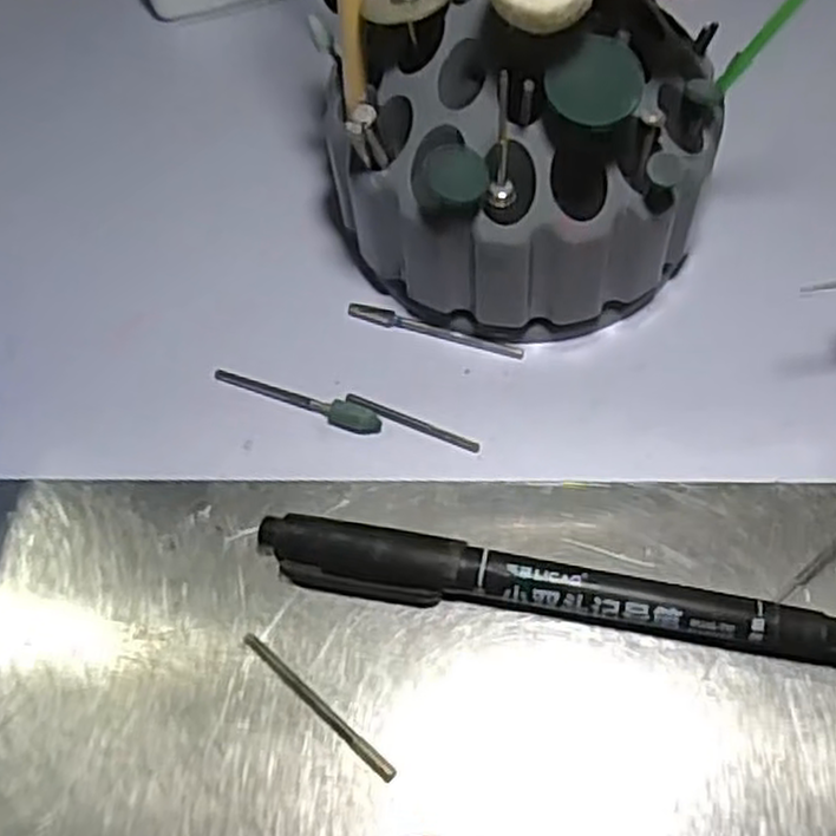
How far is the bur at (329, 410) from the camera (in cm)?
23.1
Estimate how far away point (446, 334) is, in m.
0.24
